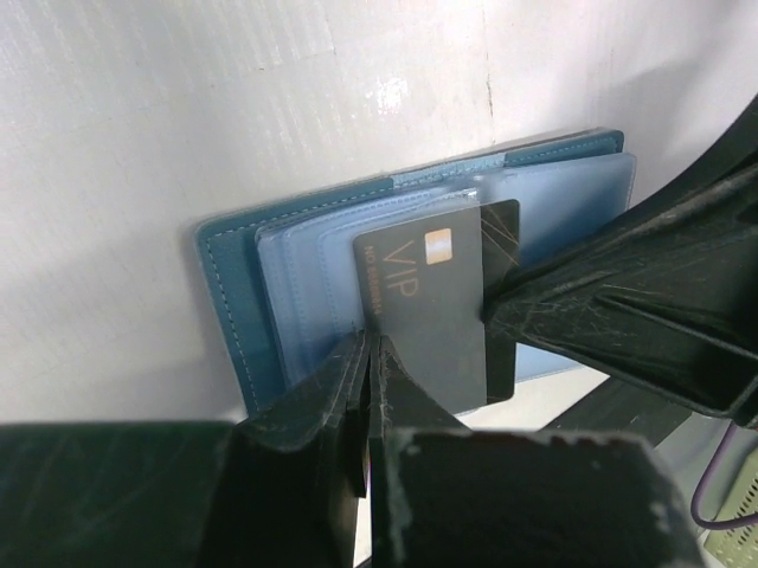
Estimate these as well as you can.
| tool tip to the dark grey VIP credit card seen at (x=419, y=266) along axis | 1.7 cm |
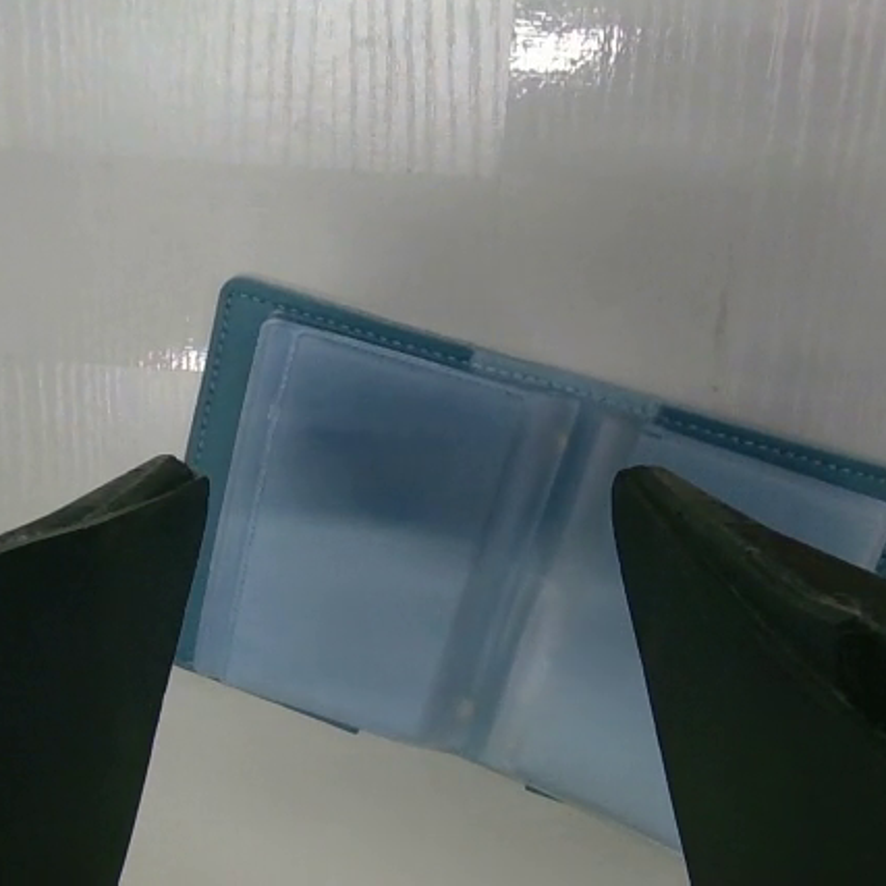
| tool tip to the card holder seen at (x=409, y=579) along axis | 0.6 cm |
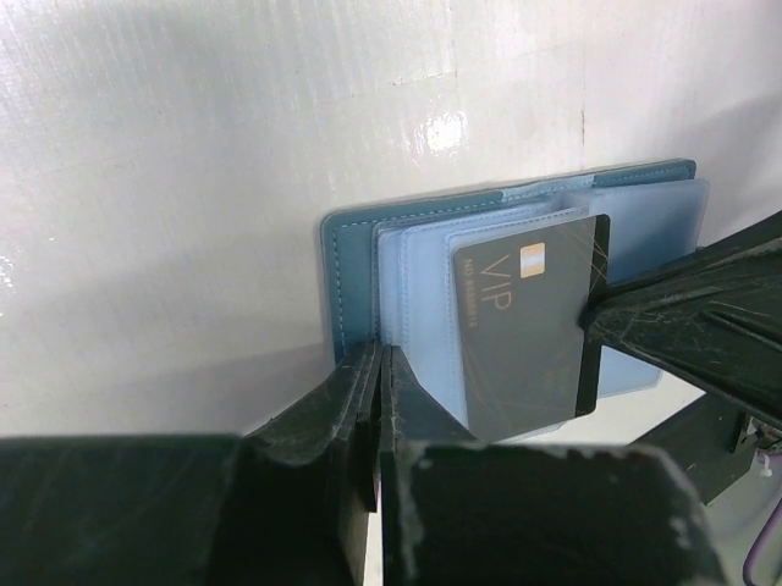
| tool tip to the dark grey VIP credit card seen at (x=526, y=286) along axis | 2.1 cm |
